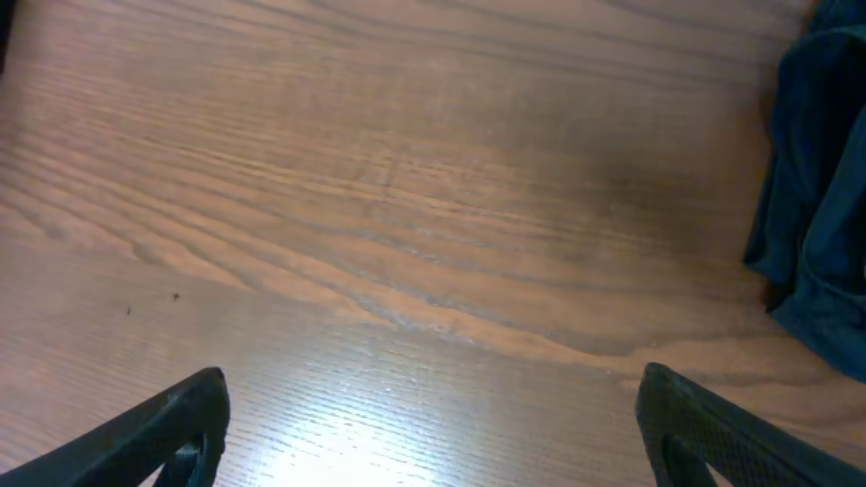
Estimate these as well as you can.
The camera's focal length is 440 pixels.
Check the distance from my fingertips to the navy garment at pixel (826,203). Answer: 0.256 m
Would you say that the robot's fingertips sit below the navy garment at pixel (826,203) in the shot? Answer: yes
